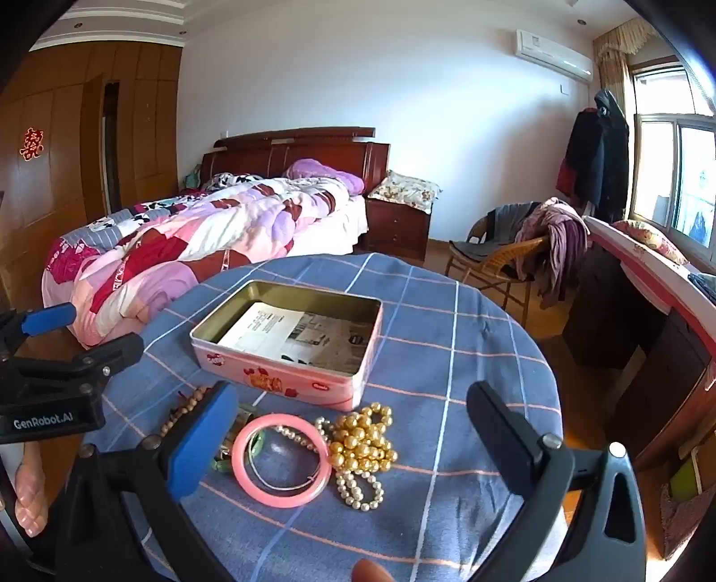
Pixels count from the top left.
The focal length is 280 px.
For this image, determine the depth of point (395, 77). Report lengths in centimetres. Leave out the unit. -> 174.2
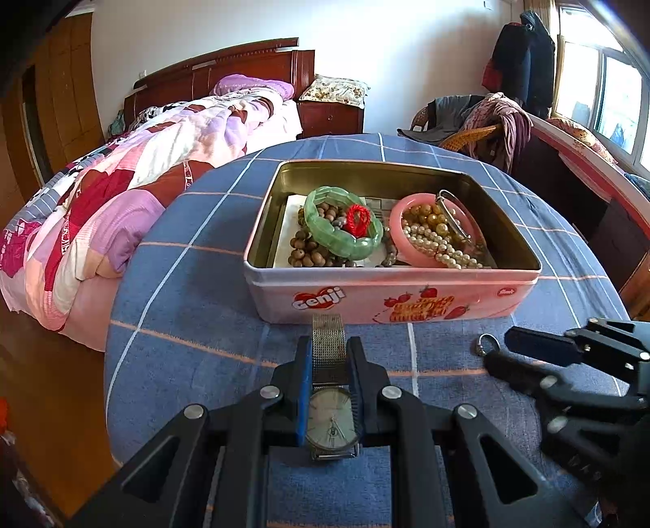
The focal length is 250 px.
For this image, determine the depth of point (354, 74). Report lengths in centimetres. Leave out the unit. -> 163.1
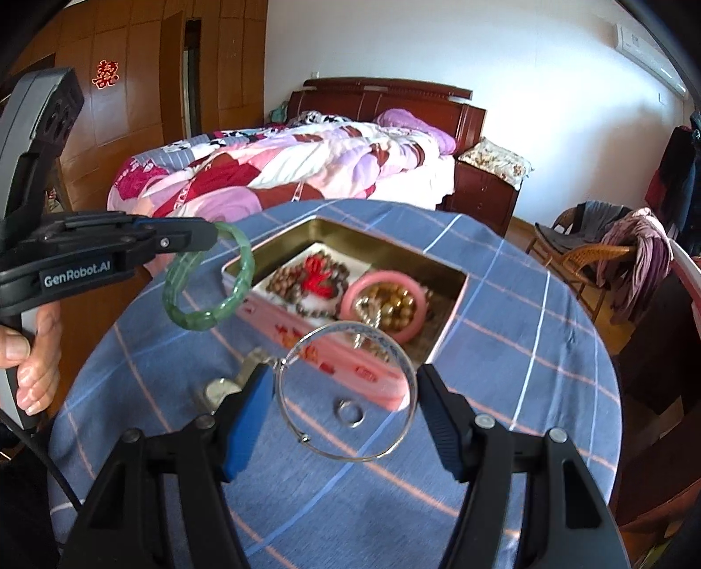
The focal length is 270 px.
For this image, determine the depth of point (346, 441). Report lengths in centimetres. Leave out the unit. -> 16.1
